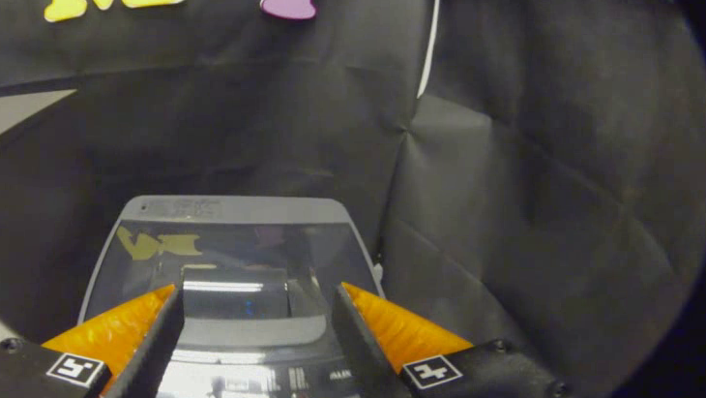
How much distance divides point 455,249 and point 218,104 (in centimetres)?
50.9

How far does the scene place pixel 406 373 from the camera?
3.01 inches

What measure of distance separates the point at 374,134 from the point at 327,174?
0.354 feet

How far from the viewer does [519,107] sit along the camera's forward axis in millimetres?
457

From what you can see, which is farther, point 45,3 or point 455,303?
point 455,303

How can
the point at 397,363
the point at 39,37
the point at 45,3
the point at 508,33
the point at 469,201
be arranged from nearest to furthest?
the point at 397,363 < the point at 45,3 < the point at 39,37 < the point at 508,33 < the point at 469,201

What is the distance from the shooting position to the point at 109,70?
0.273 m

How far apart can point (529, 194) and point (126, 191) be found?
2.149 ft

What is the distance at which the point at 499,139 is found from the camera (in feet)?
1.631

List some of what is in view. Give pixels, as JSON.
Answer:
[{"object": "curved silver control panel", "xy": [242, 384]}, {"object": "washing machine", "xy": [232, 210]}]

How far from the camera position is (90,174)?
0.348 metres

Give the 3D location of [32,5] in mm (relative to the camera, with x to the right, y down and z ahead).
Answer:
(-383, -285, 145)

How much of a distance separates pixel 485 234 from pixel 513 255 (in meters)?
0.072

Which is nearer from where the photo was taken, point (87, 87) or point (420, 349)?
point (420, 349)

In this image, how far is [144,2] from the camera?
0.770ft

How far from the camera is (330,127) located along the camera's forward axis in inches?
18.12

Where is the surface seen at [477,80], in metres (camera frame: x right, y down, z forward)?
(0.221, -0.209, 0.454)

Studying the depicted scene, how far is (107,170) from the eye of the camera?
0.358 m
